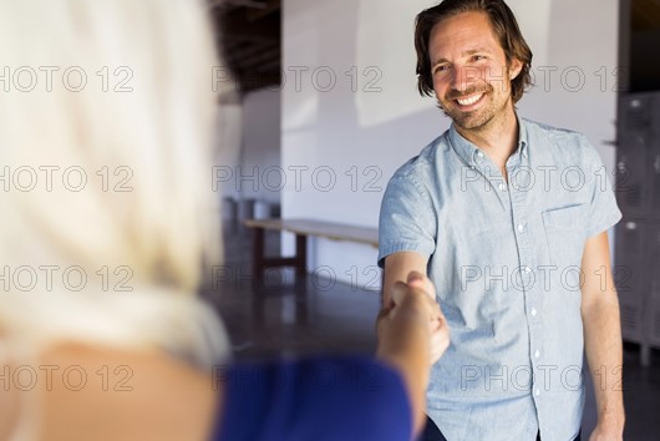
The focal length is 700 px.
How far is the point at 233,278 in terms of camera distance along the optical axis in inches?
335

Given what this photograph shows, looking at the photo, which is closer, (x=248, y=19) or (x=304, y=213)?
(x=304, y=213)

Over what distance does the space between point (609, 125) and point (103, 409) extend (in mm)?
5258

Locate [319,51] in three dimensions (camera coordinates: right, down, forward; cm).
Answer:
(-13, -212, 873)

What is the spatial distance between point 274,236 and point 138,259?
12518 mm

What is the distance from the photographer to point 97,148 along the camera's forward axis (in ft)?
1.77

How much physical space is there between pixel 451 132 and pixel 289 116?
7.89 metres

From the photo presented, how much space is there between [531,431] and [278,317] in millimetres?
4984

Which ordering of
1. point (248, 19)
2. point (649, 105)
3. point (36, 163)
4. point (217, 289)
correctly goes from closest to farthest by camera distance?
1. point (36, 163)
2. point (649, 105)
3. point (217, 289)
4. point (248, 19)

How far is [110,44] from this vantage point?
0.55m

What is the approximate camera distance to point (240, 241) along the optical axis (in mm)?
12240

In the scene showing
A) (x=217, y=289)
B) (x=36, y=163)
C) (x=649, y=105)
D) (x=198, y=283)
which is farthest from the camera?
(x=217, y=289)

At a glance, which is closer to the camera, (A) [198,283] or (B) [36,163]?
(B) [36,163]

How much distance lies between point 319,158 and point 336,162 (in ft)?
1.56

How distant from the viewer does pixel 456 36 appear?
1681 millimetres

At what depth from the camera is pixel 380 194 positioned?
7.52m

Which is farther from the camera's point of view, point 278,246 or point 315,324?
point 278,246

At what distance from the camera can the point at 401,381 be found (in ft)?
1.98

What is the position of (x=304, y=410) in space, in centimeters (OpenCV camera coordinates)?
(-2, 14, 53)

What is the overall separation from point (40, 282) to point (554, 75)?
17.9 feet

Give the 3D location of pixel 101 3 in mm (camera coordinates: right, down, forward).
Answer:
(-179, -171, 546)

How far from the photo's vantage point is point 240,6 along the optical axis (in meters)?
11.4

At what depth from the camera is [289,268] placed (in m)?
9.14
